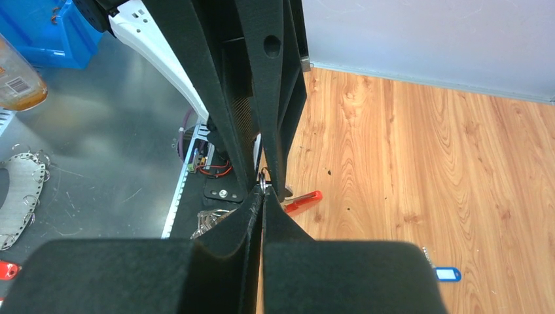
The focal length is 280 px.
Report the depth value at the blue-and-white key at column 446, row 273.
45.3 cm
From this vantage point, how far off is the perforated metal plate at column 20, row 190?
46.0 cm
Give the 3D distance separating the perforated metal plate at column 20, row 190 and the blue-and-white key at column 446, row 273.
71.2 cm
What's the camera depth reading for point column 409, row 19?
57.4 cm
